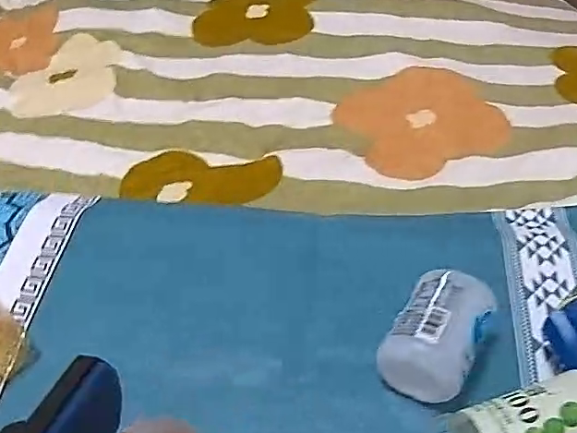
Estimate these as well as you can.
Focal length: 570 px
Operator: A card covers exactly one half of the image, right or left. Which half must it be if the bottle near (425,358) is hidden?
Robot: Right.
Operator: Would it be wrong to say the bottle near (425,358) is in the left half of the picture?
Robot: Yes.
